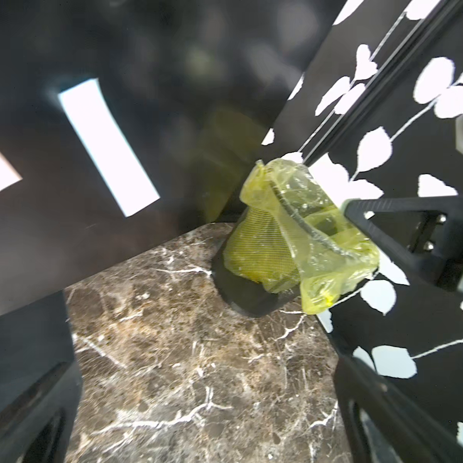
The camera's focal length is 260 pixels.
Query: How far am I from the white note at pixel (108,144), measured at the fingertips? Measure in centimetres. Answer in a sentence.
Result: The white note at pixel (108,144) is located 12.1 cm from the end effector's fingertips.
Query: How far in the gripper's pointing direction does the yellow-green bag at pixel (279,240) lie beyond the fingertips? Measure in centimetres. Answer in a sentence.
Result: Along the tool axis, the yellow-green bag at pixel (279,240) sits beyond the tool tip by 34.6 cm.
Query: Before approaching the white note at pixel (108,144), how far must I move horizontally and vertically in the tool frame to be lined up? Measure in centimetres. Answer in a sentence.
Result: In gripper coordinates, pointing the fingers straight at the white note at pixel (108,144) calls for a shift of 5.4 cm left and 6.0 cm up.
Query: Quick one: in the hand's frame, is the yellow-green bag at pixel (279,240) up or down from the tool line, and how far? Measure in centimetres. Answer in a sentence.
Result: For the arm to point straight at the yellow-green bag at pixel (279,240), its up/down shift in the end effector's frame is 14.8 cm down.
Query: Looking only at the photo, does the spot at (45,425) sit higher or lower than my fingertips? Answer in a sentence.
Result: The spot at (45,425) is lower in the photo.
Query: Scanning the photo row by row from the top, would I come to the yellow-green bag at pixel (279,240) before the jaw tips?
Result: Yes.
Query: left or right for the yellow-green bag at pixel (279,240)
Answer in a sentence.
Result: The lateral correction needed for the yellow-green bag at pixel (279,240) is to the right.
